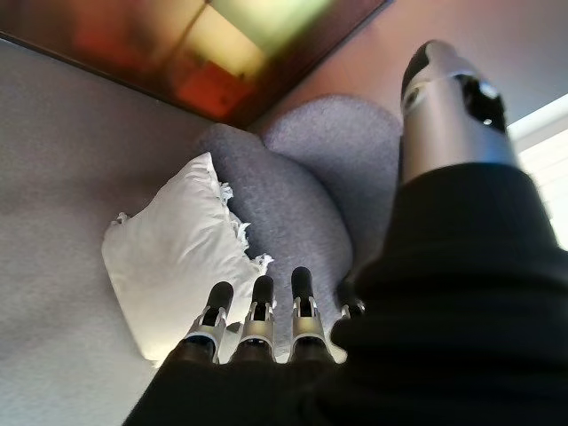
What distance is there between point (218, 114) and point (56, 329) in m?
1.17

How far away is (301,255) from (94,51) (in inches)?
39.08

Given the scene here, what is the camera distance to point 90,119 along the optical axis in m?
0.87

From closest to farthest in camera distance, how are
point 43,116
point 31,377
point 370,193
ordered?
point 31,377 < point 43,116 < point 370,193

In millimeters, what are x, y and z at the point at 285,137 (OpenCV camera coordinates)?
(12, -257, 864)

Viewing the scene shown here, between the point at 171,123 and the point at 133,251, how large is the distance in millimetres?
730

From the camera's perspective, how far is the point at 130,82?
1.08 m

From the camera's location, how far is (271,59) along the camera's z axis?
1255mm

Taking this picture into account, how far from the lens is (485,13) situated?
1.00m

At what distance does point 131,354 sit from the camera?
0.67m

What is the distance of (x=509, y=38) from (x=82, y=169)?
59.01 inches

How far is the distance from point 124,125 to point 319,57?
0.96 meters

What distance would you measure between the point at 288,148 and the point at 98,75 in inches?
28.99

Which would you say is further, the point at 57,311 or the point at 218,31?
the point at 218,31

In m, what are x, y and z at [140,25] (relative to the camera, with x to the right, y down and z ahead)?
(-0.477, -0.652, 0.918)

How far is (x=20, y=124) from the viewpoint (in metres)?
0.71

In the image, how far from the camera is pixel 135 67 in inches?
40.92

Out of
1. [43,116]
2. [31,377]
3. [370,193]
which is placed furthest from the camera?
[370,193]

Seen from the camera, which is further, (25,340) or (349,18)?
(349,18)

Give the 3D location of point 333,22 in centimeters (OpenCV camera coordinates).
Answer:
(22.9, -86.2, 120.0)

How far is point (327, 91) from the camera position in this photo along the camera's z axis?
134.8 cm

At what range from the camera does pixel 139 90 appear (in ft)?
3.62
